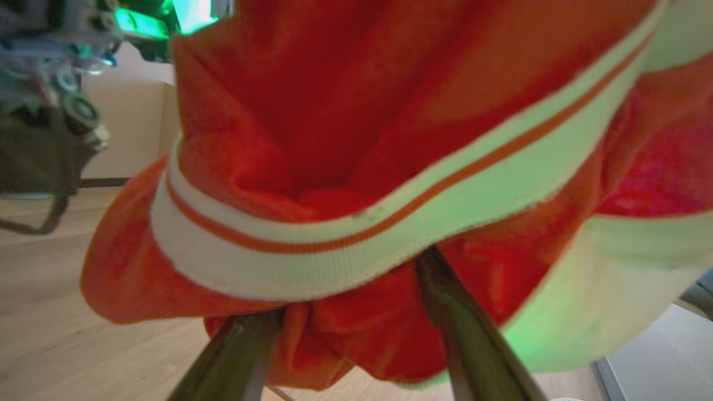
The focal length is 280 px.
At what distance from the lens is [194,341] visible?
26.48 inches

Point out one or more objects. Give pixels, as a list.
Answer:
- red clothing (334, 101)
